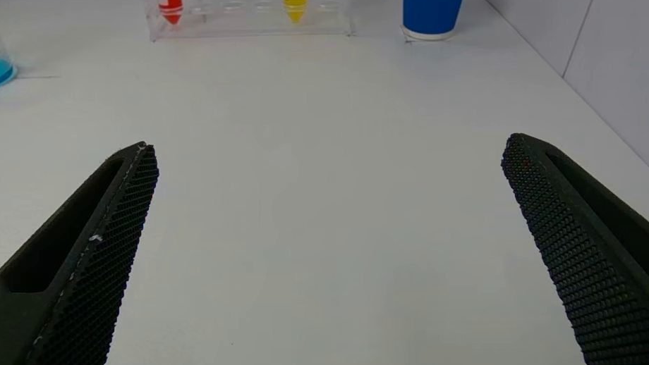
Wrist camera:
estimated 3D distance, pixel x=25, y=221 to pixel x=601, y=330 ... 33cm
depth order pixel x=468, y=96 vs pixel x=72, y=48 - farther ... pixel x=72, y=48
farthest of pixel x=25, y=221 and pixel x=566, y=277 ... pixel x=25, y=221
camera depth of pixel x=601, y=330 ... 9cm
distance from camera to pixel x=322, y=95 ... 43cm
depth reading for pixel x=111, y=287 ... 9cm
